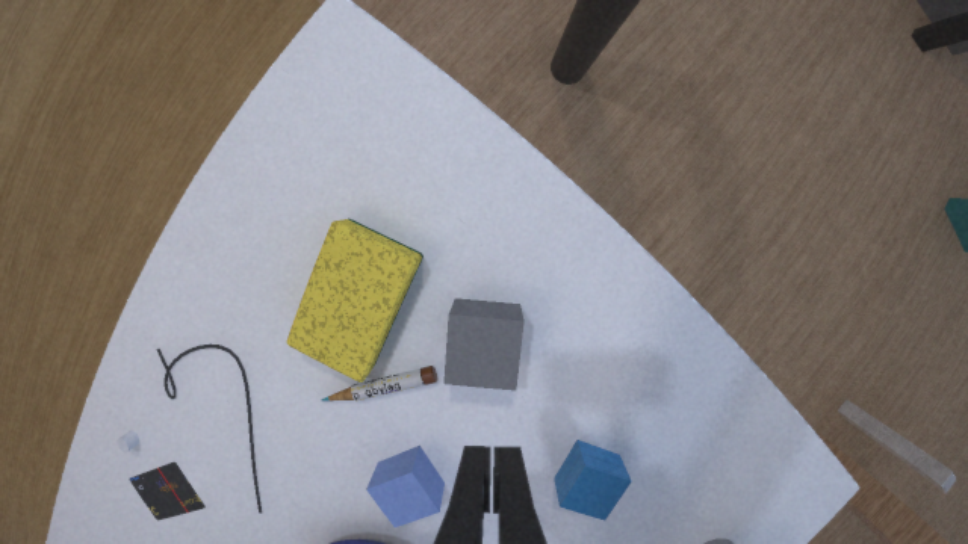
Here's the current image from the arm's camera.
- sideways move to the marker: left by 3.0 inches
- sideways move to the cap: left by 13.3 inches
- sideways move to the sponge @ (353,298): left by 3.5 inches
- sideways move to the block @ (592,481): right by 2.7 inches
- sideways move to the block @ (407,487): left by 2.3 inches
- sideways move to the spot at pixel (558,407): right by 1.9 inches
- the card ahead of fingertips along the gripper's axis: 7.6 inches
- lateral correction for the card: left
